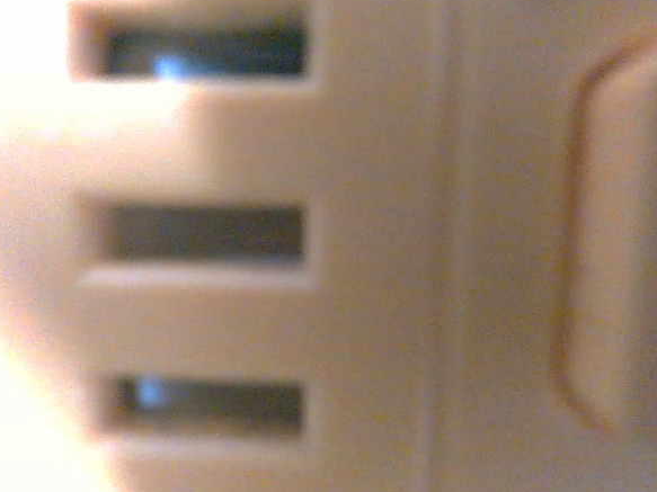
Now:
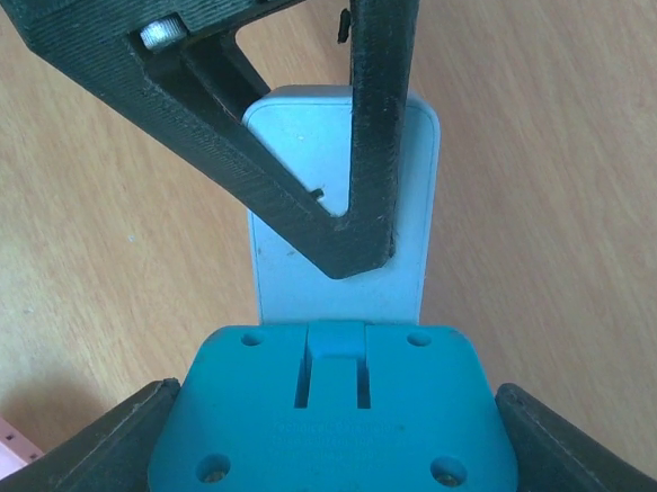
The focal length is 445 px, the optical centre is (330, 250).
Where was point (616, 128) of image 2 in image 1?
out of view
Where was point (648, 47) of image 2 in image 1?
out of view
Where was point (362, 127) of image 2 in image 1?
moved
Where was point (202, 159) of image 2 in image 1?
moved
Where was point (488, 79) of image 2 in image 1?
out of view
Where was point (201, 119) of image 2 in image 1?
moved
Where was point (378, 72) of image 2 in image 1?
moved
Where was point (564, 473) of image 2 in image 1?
on the gripper
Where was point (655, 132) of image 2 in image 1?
out of view
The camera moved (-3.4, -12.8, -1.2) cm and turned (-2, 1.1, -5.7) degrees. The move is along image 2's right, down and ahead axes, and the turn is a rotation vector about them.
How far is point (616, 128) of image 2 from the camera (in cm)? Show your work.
In image 1: out of view, so can't triangulate
Depth ~ 34.0 cm
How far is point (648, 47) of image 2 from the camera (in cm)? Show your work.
In image 1: out of view, so can't triangulate
Depth ~ 36.0 cm
